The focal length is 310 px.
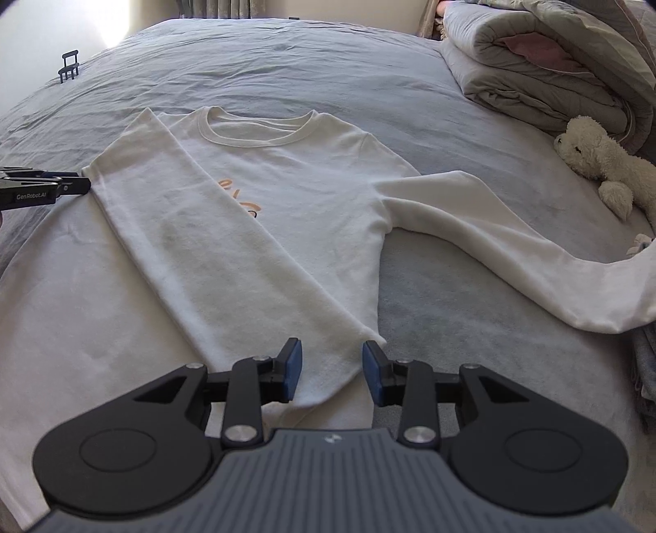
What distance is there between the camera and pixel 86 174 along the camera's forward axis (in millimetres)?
250

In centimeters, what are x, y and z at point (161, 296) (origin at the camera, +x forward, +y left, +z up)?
(18.7, 11.7, -1.7)

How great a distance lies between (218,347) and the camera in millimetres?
171

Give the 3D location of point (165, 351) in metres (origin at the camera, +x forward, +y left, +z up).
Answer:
(0.166, 0.103, -0.049)

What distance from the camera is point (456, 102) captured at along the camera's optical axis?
47.6 cm

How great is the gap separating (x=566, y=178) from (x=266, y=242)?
0.466 m

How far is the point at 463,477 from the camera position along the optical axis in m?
0.042

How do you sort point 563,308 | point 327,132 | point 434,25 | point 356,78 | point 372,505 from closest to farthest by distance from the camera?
1. point 372,505
2. point 563,308
3. point 327,132
4. point 356,78
5. point 434,25

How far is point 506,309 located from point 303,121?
1.005 feet

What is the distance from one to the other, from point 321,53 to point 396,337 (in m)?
0.722

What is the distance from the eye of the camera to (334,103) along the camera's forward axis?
40.0 cm

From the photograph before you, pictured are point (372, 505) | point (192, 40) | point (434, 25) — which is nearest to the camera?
point (372, 505)

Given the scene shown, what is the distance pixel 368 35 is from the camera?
0.874 m

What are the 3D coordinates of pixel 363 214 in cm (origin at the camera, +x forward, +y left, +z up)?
(24.1, -2.6, 4.6)

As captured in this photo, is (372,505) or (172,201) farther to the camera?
(172,201)

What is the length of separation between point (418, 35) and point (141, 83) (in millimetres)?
2049

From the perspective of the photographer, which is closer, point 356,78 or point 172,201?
point 172,201

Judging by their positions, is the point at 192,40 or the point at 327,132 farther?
the point at 192,40

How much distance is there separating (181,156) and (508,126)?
0.543m

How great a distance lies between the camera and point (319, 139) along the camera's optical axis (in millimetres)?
317

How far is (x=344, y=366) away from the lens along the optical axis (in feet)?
0.557

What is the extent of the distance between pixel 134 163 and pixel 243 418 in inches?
12.77

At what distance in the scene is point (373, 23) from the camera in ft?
5.647
